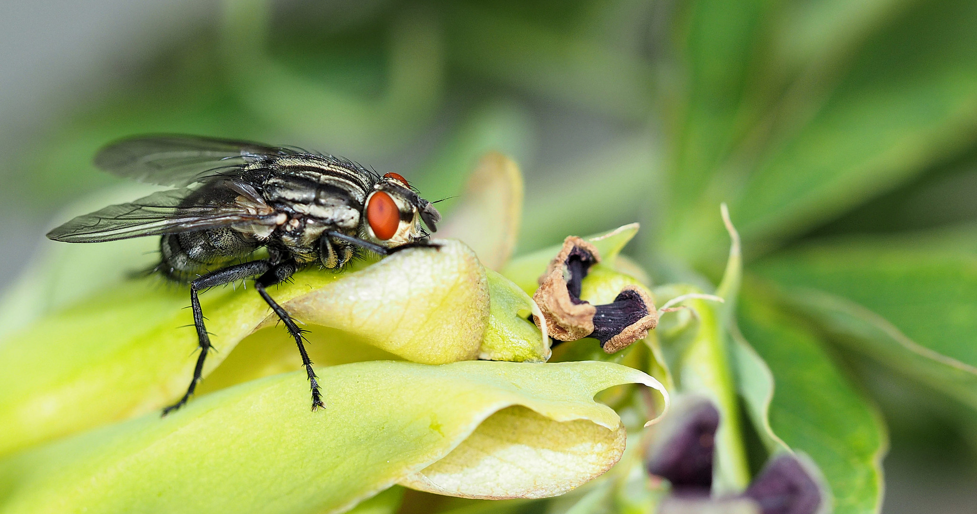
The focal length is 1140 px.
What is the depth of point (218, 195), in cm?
3.8
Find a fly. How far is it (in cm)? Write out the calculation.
Pixel: (252, 217)
Edge pixels: (50, 232), (434, 226)
Apparent span = √((434 - 50)² + (232 - 226)²) = 384 px
Physical span ≈ 1.3 cm
Distance = focal length × physical span / apparent span = 1140 × 1.3 / 384 = 3.9 cm
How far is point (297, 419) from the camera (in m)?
0.031
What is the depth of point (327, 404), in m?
0.031
